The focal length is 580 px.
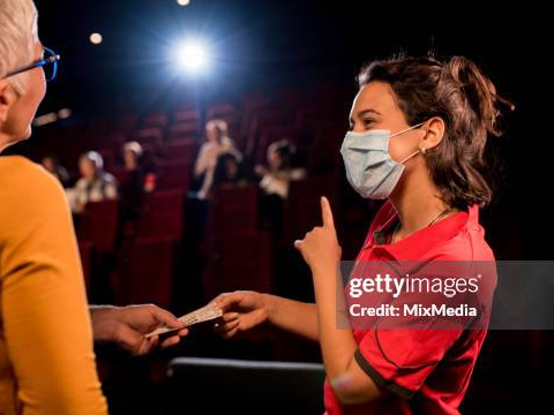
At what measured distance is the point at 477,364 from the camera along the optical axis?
8.99 ft

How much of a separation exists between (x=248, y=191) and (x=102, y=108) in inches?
205

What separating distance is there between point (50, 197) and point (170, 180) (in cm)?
515

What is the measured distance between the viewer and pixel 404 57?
48.9 inches

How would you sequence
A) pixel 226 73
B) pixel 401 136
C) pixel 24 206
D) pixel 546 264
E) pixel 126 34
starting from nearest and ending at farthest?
pixel 24 206, pixel 401 136, pixel 546 264, pixel 126 34, pixel 226 73

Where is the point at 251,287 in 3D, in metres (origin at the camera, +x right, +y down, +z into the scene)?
(-0.16, 0.50, 3.63)

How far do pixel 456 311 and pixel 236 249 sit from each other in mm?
2925

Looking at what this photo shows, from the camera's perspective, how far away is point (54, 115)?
8.36m

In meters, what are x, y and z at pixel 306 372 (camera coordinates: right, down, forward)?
(0.10, 0.55, 1.92)

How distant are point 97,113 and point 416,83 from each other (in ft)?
26.4

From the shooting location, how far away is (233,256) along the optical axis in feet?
12.4

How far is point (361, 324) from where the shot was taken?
1.00m

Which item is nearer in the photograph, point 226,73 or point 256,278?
point 256,278

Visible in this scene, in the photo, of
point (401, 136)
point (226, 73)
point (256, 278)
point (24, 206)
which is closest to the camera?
point (24, 206)

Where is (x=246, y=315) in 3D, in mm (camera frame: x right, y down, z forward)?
(-61, 215, 1153)

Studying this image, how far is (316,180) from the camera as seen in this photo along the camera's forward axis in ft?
12.9

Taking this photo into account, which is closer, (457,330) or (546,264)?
(457,330)

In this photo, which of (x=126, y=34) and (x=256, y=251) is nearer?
(x=256, y=251)

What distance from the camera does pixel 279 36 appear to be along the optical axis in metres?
7.86

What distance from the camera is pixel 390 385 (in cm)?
90

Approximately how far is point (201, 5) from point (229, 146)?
1.87 metres

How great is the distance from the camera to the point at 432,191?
3.74ft

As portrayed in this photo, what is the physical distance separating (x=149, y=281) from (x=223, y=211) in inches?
29.5
